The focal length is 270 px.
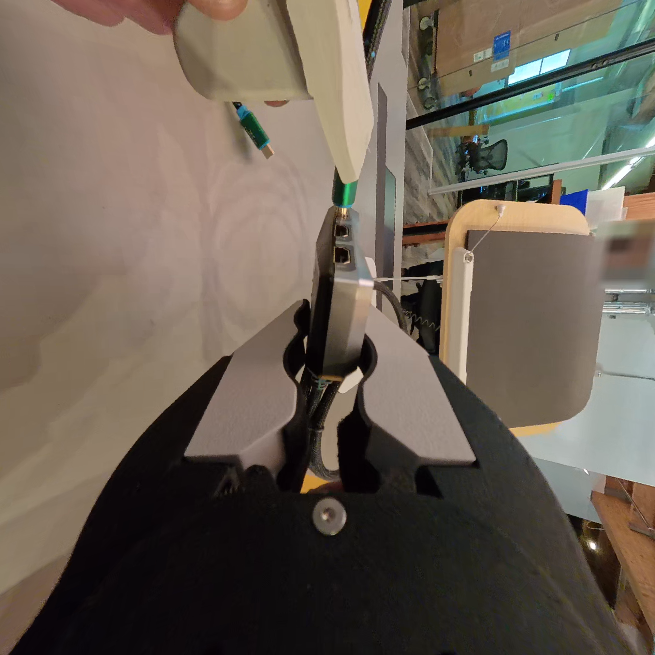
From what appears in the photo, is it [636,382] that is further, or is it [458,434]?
[636,382]

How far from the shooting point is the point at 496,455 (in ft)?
0.21

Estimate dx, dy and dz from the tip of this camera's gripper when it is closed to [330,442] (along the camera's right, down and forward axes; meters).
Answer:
(0.004, 0.196, 0.280)

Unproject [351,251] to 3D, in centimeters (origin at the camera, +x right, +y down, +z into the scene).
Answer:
(0.9, -2.7, 9.8)

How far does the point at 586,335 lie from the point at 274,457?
57.9 cm

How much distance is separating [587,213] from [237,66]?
1821 mm

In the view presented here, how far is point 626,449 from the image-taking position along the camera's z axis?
3.51 metres

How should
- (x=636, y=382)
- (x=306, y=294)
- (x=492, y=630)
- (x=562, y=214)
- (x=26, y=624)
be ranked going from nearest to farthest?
1. (x=492, y=630)
2. (x=26, y=624)
3. (x=306, y=294)
4. (x=562, y=214)
5. (x=636, y=382)

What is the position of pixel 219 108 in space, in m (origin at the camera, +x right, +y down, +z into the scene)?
(-0.091, -0.185, 0.233)

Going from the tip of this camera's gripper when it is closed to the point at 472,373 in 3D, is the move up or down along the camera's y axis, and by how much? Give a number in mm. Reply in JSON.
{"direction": "down", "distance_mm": 79}

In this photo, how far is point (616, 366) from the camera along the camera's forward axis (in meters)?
3.50

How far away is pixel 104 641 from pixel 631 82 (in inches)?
255.49

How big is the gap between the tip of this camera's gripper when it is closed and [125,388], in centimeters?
15.1

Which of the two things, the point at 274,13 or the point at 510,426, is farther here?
the point at 510,426

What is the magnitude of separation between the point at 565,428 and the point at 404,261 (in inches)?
130.78

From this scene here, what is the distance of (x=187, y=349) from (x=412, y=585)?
0.721 ft

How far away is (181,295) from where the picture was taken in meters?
0.21

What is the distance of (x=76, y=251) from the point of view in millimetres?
159

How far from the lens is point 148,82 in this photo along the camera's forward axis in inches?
7.31

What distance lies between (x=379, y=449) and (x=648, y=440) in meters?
5.34

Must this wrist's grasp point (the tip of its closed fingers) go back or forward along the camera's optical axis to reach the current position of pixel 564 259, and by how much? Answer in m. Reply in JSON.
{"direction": "forward", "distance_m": 0.244}

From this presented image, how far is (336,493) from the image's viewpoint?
53mm

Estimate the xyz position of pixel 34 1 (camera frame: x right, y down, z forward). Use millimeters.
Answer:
(-149, -165, 140)

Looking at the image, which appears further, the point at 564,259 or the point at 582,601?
the point at 564,259

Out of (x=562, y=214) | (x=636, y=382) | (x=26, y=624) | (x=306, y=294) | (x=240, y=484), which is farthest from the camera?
(x=636, y=382)

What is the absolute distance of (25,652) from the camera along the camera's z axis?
3.8cm

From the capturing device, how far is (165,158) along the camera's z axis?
0.650ft
